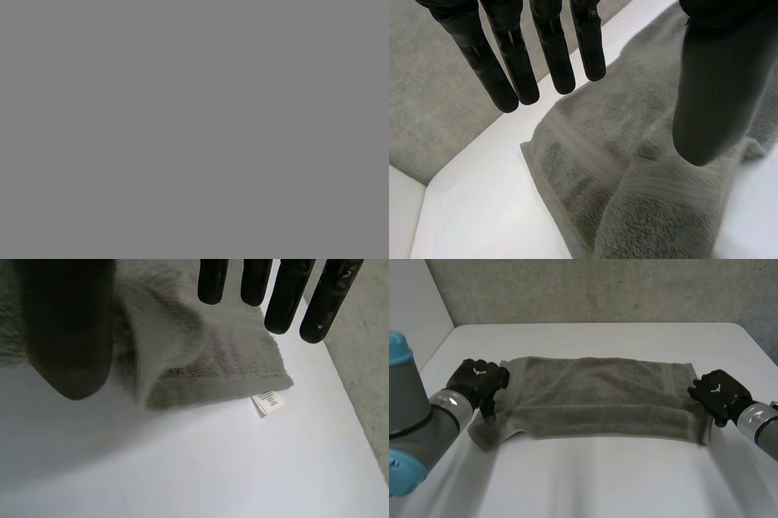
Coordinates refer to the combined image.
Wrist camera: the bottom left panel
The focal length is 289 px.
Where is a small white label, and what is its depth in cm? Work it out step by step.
Location: (268, 403)
Endpoints: (262, 392), (273, 410)
Apparent size = sqrt((273 - 262)^2 + (410 - 392)^2) = 21 px
Actual size ≈ 2.3 cm
Distance = focal length * actual size / apparent size = 289 * 2.3 / 21 = 31.7 cm
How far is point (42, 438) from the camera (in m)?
0.130
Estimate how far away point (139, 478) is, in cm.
16.0
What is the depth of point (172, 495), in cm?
17.2
